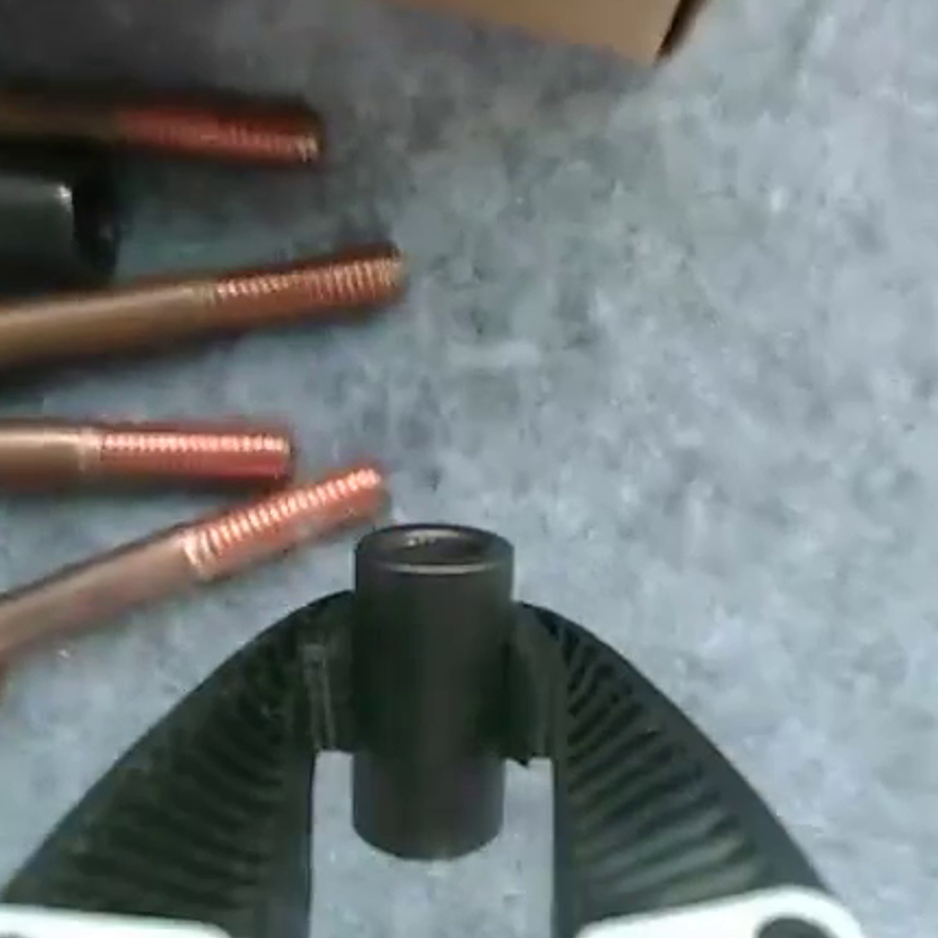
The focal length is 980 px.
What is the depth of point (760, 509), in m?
0.156
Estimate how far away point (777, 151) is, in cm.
15.3
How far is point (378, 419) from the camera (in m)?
0.156
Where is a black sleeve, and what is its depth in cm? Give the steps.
Position in the image: (430, 714)
Endpoints: (435, 524), (435, 858)
Size in the image = 858 − 524 = 334 px
Actual size ≈ 3.9 cm
Depth = focal length × actual size / size in the image = 980 × 3.9 / 334 = 11.4 cm
